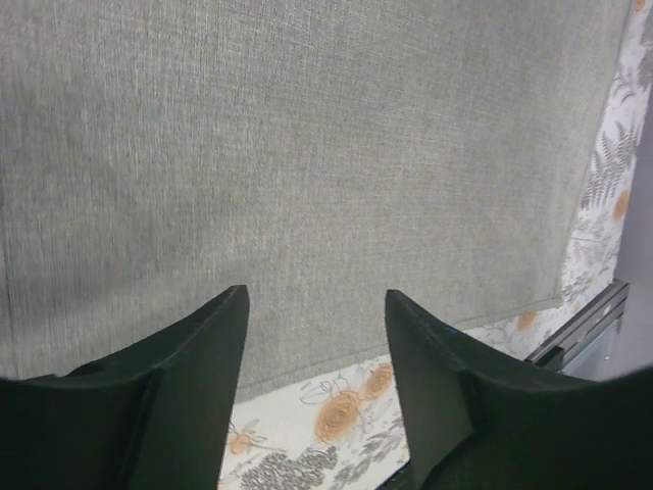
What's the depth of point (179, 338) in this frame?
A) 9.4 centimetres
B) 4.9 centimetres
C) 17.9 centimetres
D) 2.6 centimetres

A

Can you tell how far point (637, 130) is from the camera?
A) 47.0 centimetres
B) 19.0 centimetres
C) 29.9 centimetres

A

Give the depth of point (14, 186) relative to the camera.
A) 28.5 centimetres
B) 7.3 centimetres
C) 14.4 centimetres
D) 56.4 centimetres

C

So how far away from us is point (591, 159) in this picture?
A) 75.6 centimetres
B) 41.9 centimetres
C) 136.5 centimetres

B

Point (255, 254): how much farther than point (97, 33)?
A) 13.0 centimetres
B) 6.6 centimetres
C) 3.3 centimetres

B

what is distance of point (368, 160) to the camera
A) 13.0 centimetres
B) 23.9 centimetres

B

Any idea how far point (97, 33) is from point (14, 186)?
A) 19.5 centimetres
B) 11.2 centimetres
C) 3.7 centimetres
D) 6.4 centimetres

D

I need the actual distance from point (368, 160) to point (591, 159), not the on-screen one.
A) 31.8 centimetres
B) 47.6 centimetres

A

